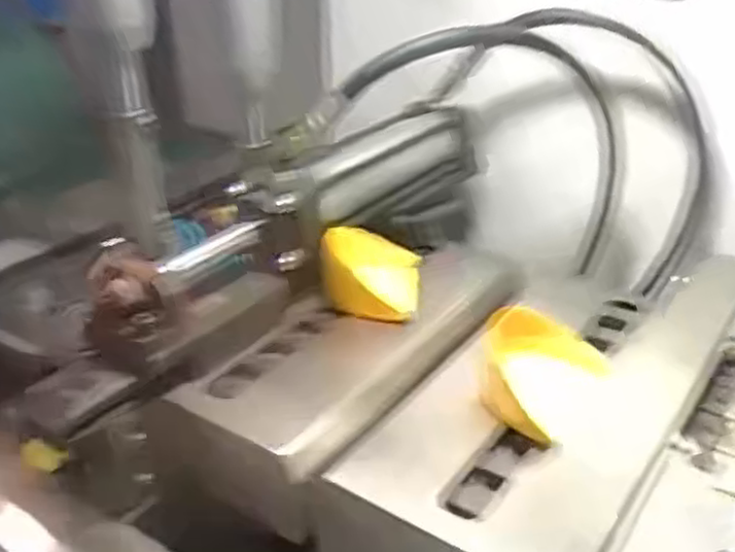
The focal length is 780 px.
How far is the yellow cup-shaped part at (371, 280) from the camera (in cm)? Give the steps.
Endpoints: (321, 274), (420, 274)
True size ≈ 8.9 cm
Size in pixels = 420 - 321 = 99 px
Depth = focal length · true size / size in pixels = 780 · 8.9 / 99 = 70.1 cm
